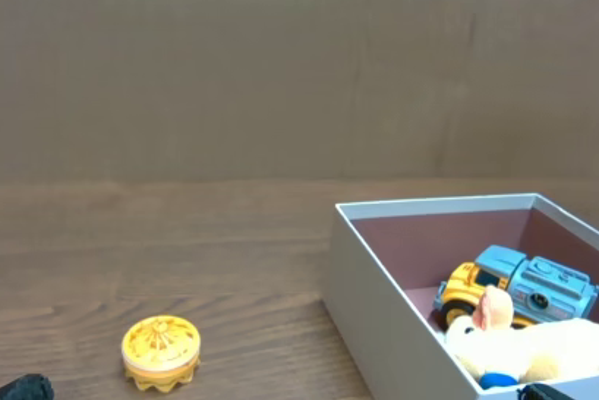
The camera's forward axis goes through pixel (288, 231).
Operator: Write the position of the yellow round toy relative to the camera as x, y, z, in centimeters, using the axes x right, y down, z forward.
Robot: (-8.3, 7.1, 31.8)
Operator: What is the 3D position of the truck relative to the camera, given as x, y, z in centimeters with axes x right, y down, z forward?
Robot: (18.7, 4.1, 33.0)
Operator: Identify the plush animal and give its position relative to the camera as x, y, z in centimeters, using the axes x right, y down, z forward.
Robot: (16.7, 7.1, 28.8)
